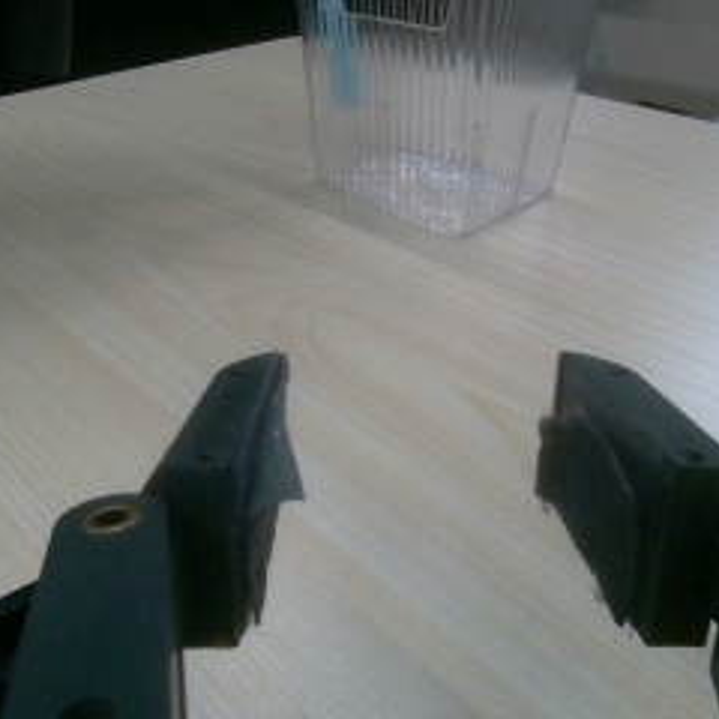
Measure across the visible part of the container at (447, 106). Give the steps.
Actual span ≈ 12.0 cm
Edge pixels: (313, 116), (567, 116)
Span in the image = 567 − 313 = 254 px
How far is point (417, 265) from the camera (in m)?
0.274
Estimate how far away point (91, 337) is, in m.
0.230
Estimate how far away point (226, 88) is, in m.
0.474
